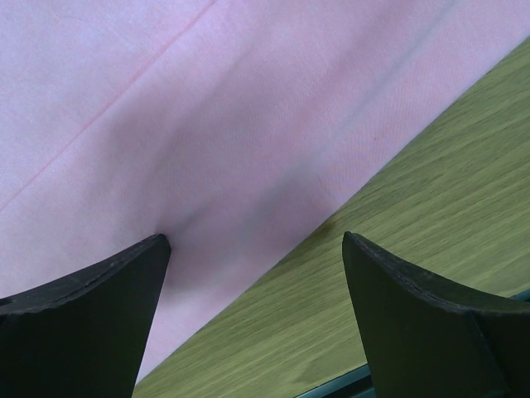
1. Give the along-axis distance from the fingertip plane to the pink cloth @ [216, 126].
(A) 97 mm
(B) 49 mm
(C) 25 mm
(C)
2. what's the side-to-side gap from the fingers to the pink cloth
15 mm to the left.
